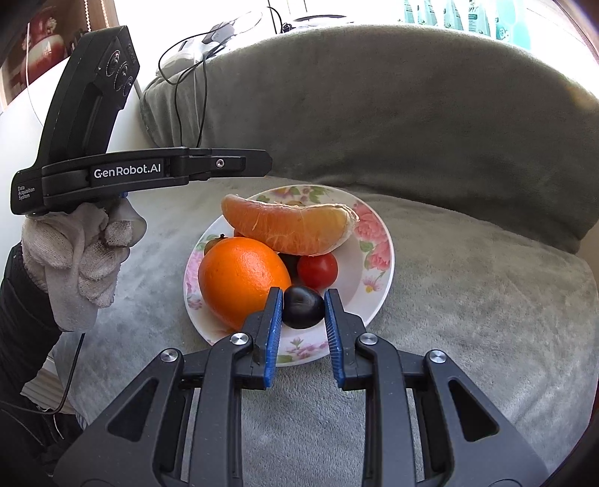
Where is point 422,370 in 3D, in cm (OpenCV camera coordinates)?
(4.2, 4.6, 6.2)

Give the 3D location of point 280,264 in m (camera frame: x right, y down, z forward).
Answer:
(-0.014, 0.019, 0.156)

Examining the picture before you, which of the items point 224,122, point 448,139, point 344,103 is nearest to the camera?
point 448,139

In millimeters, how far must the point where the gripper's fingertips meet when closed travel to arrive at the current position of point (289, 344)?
38

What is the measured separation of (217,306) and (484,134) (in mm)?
276

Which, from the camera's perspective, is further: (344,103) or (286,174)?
(286,174)

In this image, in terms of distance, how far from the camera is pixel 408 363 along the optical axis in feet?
0.218

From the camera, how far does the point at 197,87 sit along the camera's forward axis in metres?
0.283

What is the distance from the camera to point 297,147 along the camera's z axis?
0.973 feet

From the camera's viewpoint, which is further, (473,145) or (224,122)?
(224,122)

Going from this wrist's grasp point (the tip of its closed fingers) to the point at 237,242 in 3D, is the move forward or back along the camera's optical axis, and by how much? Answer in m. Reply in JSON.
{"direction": "forward", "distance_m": 0.026}

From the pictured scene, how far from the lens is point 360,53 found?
0.167 meters

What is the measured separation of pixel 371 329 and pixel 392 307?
0.025 m

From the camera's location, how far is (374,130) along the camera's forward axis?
226mm

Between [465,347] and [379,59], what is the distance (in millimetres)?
260

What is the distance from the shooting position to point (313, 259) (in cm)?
16.8

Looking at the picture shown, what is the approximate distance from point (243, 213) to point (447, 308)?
179 mm

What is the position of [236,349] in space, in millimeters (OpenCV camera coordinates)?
(-23, 40, 72)

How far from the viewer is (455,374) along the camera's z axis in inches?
2.07

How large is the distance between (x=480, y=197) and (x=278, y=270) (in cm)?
23.2

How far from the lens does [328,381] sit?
13.5cm

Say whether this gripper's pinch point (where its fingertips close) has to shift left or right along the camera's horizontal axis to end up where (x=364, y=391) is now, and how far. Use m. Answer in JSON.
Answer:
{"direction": "right", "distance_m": 0.041}

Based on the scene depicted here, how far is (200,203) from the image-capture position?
31.9cm

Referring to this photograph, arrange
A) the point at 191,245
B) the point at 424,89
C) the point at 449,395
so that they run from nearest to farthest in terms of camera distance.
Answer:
1. the point at 449,395
2. the point at 424,89
3. the point at 191,245

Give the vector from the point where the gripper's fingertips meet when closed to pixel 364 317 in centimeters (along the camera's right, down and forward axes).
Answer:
(3.9, 1.5, 0.5)

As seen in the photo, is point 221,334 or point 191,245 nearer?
point 221,334

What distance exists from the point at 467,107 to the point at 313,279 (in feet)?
0.701
